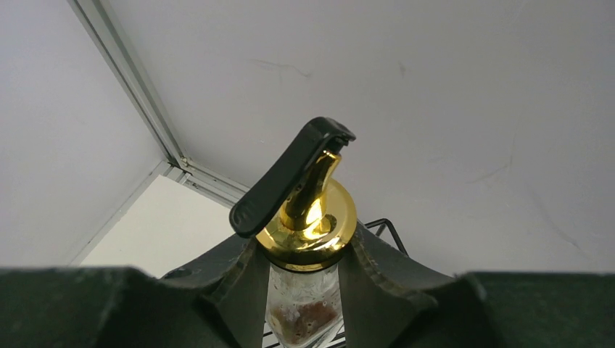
| depth at pixel <128, 256> | 50.8 cm |
| camera range to the gold cap @ <307, 221> | 9.7 cm |
| pixel <510, 143> camera depth | 26.7 cm |
| distance from camera to pixel <67, 90> | 40.3 cm |
| camera depth of pixel <556, 224> | 30.9 cm |
| nearest to cam (pixel <320, 33>|pixel <400, 212>) | pixel <320, 33> |
